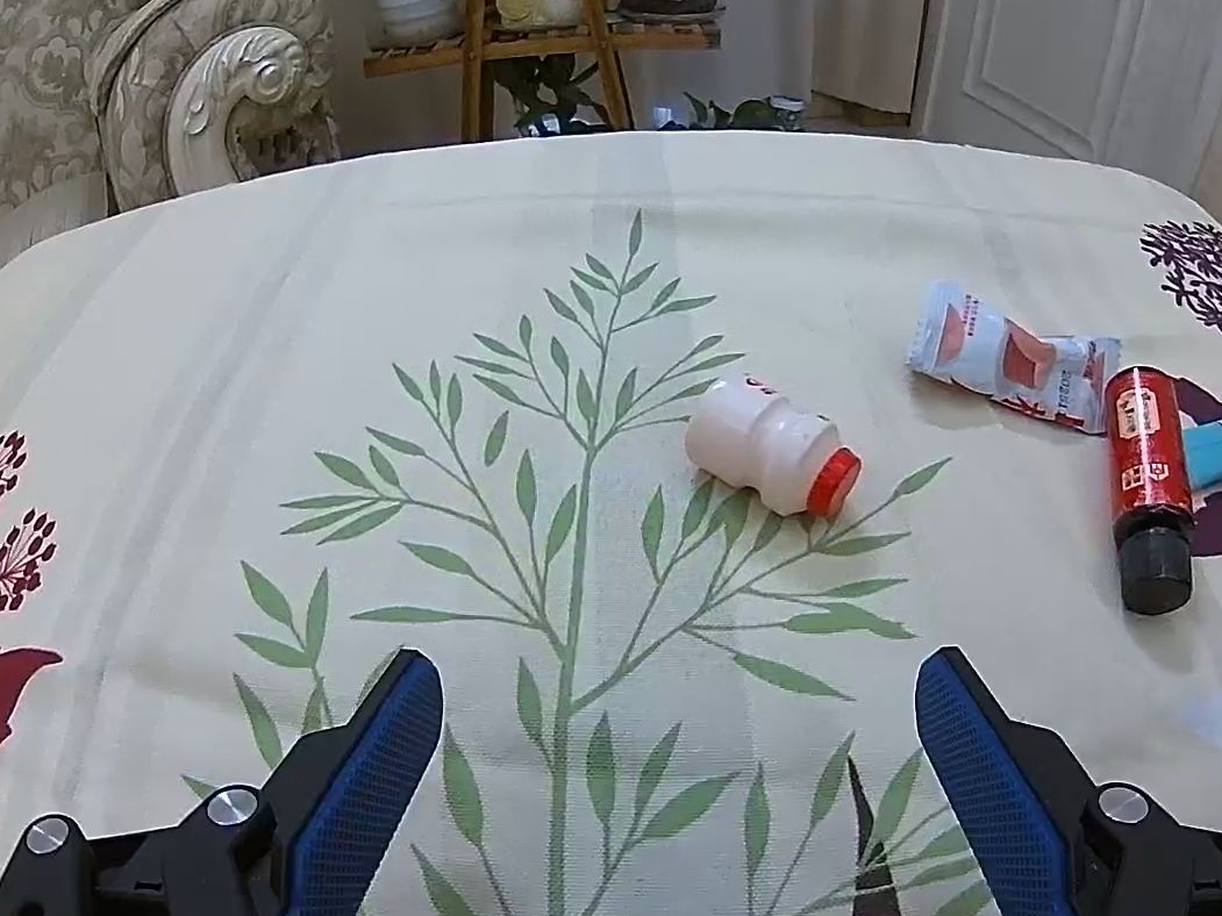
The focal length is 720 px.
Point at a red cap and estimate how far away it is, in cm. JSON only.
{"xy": [837, 476], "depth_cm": 16.1}
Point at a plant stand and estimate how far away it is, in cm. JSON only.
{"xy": [598, 35], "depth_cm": 95.5}
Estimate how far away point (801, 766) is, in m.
0.133
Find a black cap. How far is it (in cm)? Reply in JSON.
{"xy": [1153, 559], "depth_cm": 14.7}
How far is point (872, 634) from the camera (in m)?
0.152
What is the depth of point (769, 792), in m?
0.129
